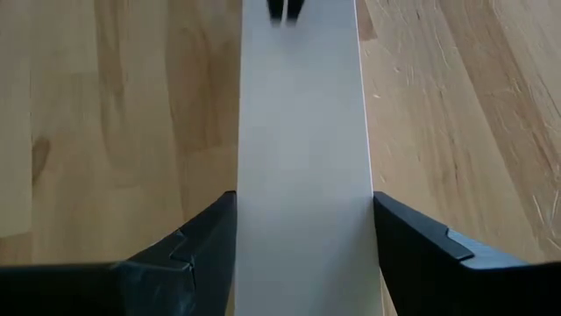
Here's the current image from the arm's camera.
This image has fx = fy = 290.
Query: Check whether the white strip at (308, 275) sits less than 1 centimetre away from the jaw tips. Answer in JSON.
Result: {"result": false}
